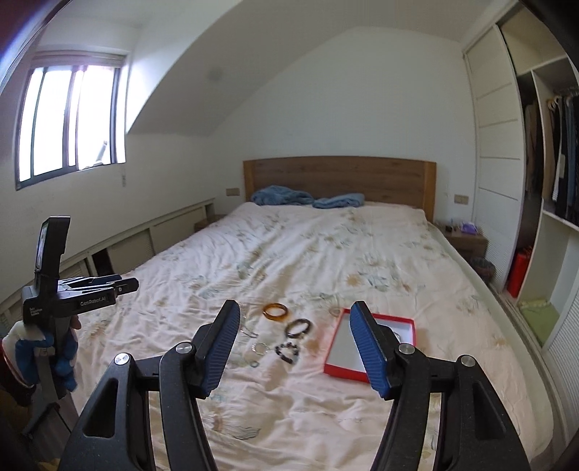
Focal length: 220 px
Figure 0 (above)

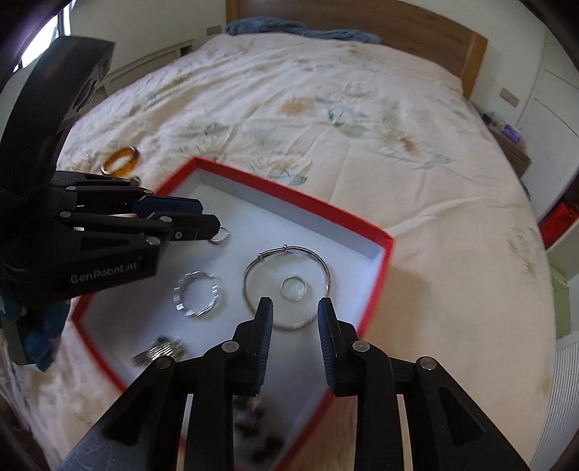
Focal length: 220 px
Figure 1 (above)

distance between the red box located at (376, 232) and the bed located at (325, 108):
1.0 ft
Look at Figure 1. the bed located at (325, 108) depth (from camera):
1.1 ft
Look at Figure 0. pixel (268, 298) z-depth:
2.4 ft
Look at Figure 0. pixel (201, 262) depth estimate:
3.4 ft
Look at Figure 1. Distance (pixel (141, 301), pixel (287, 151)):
0.8 ft
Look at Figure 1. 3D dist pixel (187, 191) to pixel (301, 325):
0.6 ft
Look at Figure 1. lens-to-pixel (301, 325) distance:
0.5 ft
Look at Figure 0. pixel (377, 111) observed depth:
5.4 ft
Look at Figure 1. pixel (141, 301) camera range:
0.5 ft
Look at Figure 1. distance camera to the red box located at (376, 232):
0.5 ft
